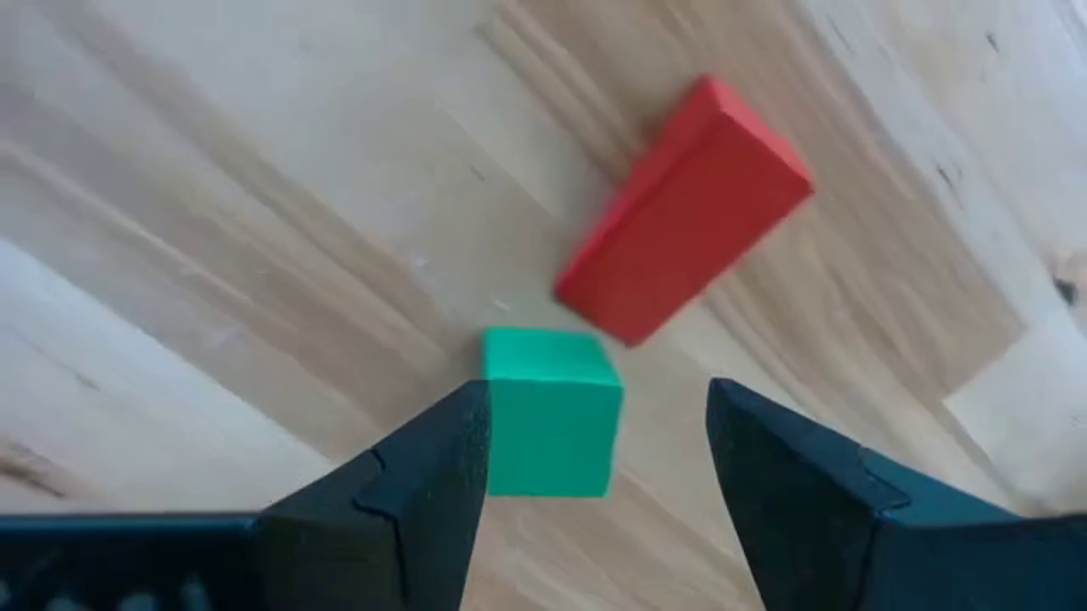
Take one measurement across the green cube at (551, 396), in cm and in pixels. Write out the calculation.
Physical span ≈ 4.1 cm
Edge pixels: (551, 330), (551, 496)
Span in pixels = 496 − 330 = 166 px
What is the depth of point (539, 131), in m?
0.134
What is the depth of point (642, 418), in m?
0.162
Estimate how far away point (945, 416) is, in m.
0.178
